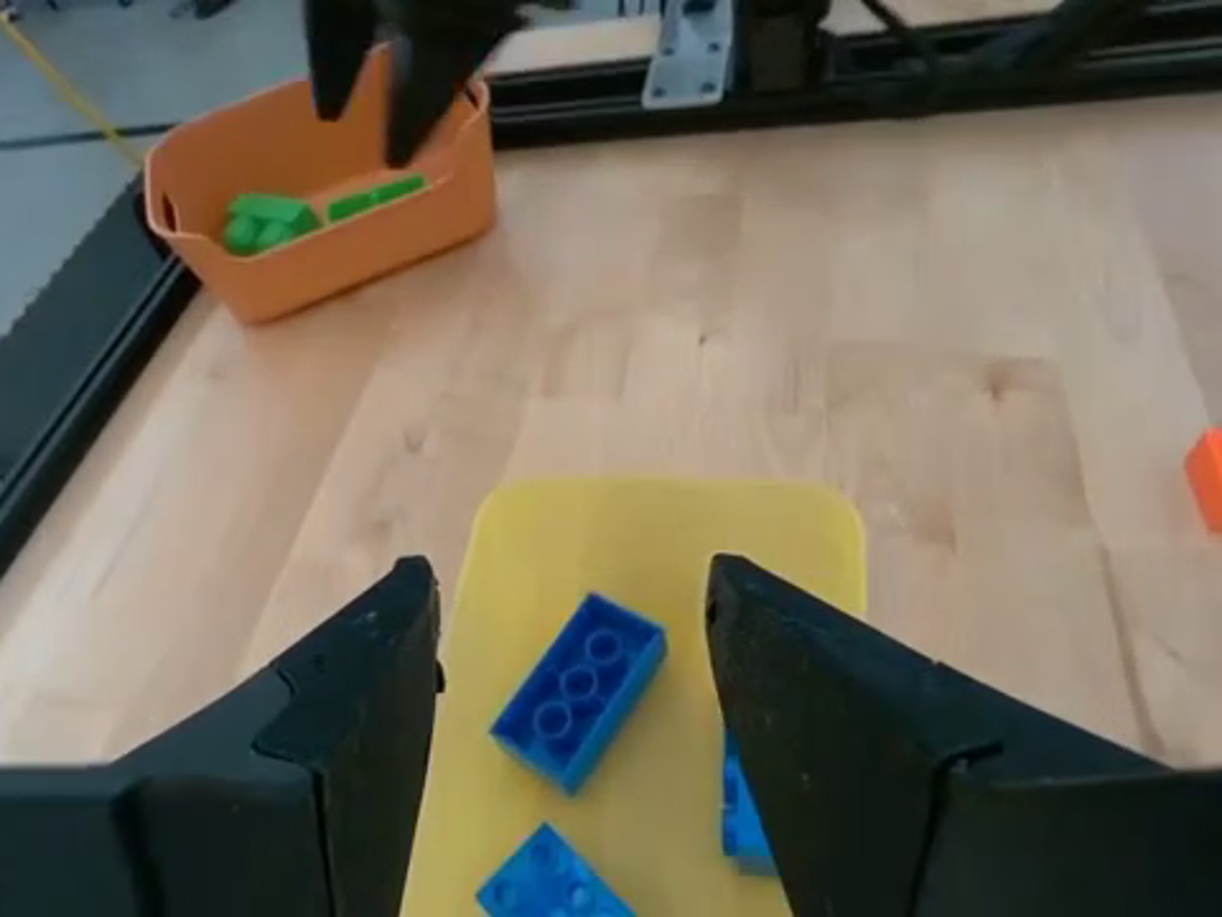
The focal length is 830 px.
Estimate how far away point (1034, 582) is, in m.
0.293
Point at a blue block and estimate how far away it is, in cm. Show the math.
Pixel: (576, 699)
Edge pixels: (530, 765), (637, 614)
Size in pixels = sqrt((637 - 530)^2 + (765 - 614)^2) = 185 px
Real size: about 6.5 cm
Depth = focal length * real size / size in pixels = 830 * 6.5 / 185 = 29.2 cm
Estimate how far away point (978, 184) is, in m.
0.432
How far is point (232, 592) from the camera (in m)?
0.379
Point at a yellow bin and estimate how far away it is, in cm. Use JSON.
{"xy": [614, 536], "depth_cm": 30.1}
